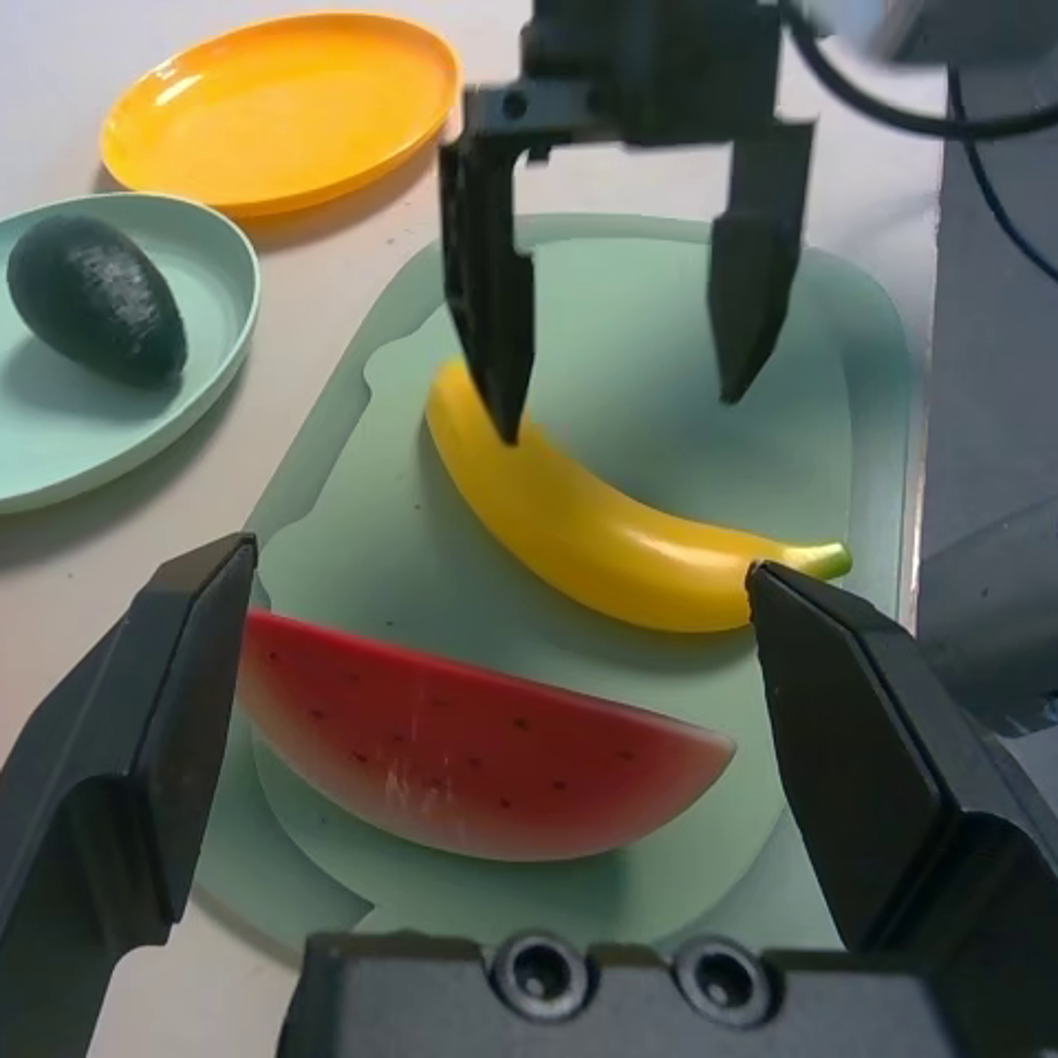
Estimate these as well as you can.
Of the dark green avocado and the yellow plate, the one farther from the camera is the yellow plate.
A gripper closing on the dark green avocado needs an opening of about 7.3cm.
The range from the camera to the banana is 23.7cm.
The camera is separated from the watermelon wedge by 19.2cm.
